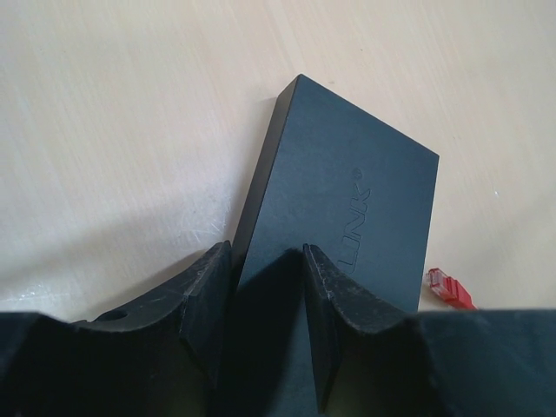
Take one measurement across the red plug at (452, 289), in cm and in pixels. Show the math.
Real span ≈ 1.4 cm
Opposite edges: (443, 300), (459, 282)
Span in pixels = √((459 − 443)² + (300 − 282)²) = 24 px
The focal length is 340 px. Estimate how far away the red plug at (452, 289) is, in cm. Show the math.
Distance from the camera = focal length × real span ÷ span in pixels = 340 × 1.4 ÷ 24 = 19.8 cm
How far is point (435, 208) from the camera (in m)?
0.228
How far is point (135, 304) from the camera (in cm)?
8.3
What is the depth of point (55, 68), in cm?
14.0
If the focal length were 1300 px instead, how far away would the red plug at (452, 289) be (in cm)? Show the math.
Distance from the camera = focal length × real span ÷ span in pixels = 1300 × 1.4 ÷ 24 = 75.8 cm
